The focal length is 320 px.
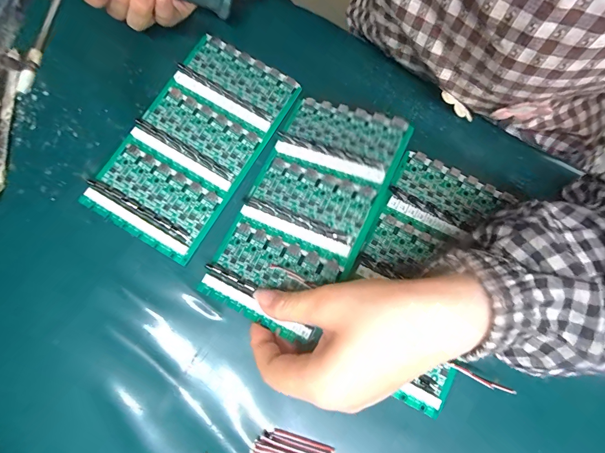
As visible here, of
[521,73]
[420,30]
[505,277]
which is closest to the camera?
[505,277]

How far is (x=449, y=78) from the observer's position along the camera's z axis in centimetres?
24.9

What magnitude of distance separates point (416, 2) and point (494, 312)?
0.671ft

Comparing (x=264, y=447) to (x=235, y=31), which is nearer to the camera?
(x=264, y=447)

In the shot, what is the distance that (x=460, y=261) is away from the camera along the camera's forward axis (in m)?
0.174

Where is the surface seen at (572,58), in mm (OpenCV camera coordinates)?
(152, -95, 181)

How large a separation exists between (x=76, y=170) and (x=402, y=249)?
284mm

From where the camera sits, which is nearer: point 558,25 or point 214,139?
point 558,25

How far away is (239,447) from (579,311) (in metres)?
0.232

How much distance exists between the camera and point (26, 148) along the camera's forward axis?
0.911 ft

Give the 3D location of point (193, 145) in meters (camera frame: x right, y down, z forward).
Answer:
(-0.095, -0.070, 0.279)

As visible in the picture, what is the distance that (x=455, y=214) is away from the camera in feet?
0.890

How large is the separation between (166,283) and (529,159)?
0.328m

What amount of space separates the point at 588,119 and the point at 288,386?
32.9 centimetres

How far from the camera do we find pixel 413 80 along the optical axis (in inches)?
11.71

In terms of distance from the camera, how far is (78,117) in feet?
0.934

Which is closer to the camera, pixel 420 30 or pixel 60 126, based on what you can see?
pixel 420 30

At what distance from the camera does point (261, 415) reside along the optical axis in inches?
9.50

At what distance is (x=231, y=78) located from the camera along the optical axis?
29.2cm

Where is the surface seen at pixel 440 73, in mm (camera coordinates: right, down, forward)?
(107, -119, 248)

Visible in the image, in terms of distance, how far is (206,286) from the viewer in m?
0.255

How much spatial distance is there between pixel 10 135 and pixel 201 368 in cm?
25.9

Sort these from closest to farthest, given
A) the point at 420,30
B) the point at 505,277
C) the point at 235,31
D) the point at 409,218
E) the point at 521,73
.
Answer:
the point at 505,277 < the point at 521,73 < the point at 420,30 < the point at 409,218 < the point at 235,31
